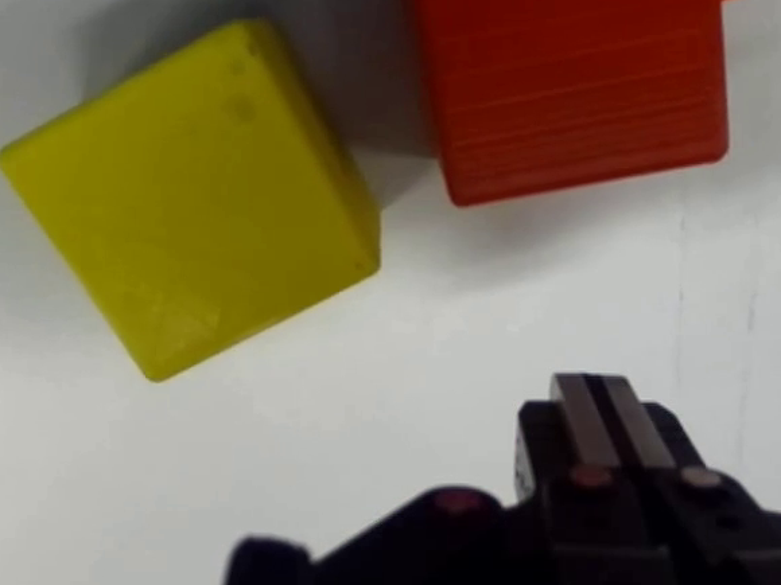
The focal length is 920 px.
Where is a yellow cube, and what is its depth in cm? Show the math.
Location: (189, 184)
Endpoints: (129, 79), (267, 326)
Apparent size = √((267 - 129)² + (326 - 79)²) = 283 px
Actual size ≈ 4.8 cm
Distance = focal length × actual size / apparent size = 920 × 4.8 / 283 = 15.6 cm
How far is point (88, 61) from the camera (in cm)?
19.9
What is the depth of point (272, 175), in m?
0.158
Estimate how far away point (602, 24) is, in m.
0.152
